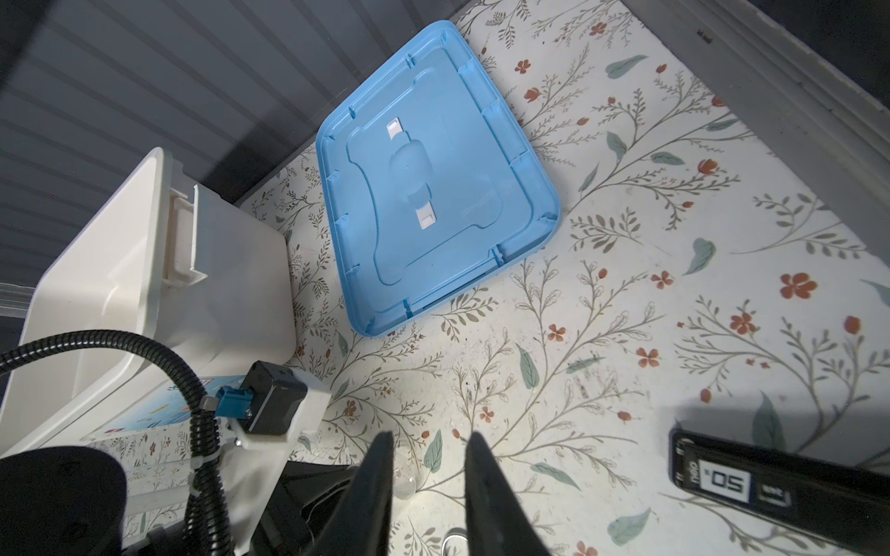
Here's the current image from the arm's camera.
Could you tell me the width of the blue lid (metres)? -> 0.252 m.
Depth estimate for the floral table cover, please. (Unit: metres) -> 0.215 m.
How far apart, point to point, are the blue lid at <443, 199> and the floral table cover at <696, 307> (metres)? -> 0.231 m.
